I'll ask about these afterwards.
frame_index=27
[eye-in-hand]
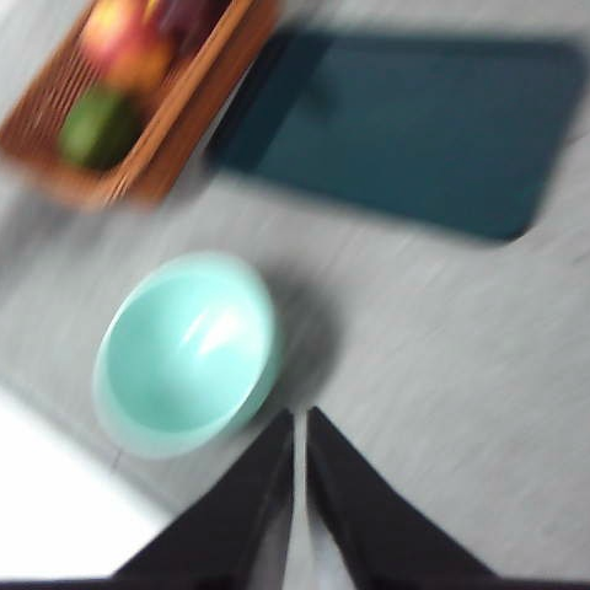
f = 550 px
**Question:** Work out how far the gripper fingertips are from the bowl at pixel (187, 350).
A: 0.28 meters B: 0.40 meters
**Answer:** A

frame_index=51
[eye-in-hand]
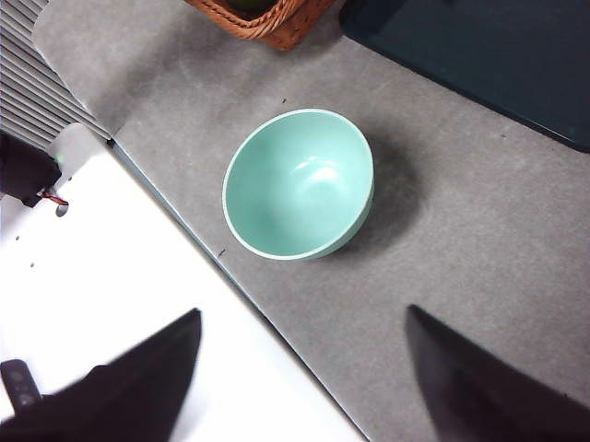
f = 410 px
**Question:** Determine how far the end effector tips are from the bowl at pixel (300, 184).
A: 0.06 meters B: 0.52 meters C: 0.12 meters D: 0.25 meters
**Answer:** D

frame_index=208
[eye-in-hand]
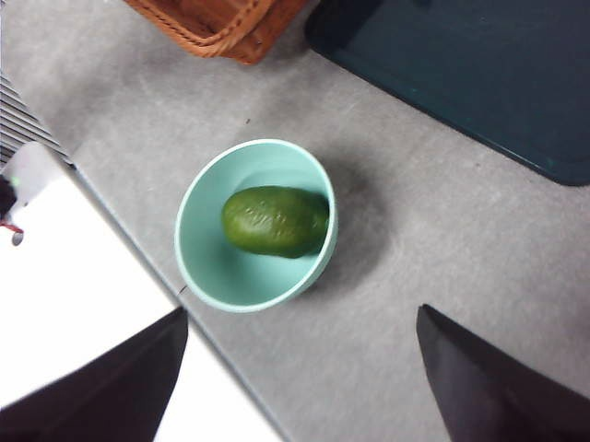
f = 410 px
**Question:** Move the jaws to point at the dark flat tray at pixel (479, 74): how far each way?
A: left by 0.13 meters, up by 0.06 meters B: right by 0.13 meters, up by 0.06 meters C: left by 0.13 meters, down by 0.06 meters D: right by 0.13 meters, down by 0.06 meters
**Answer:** B

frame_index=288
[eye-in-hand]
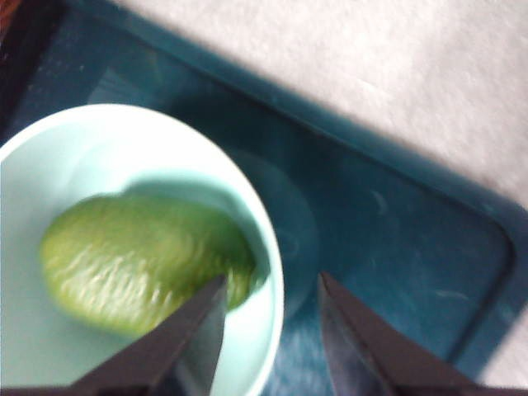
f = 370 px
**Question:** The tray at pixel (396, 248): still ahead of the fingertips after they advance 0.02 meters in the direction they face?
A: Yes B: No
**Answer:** A

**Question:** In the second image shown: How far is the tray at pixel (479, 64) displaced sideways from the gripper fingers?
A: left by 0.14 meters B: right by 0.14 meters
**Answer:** B

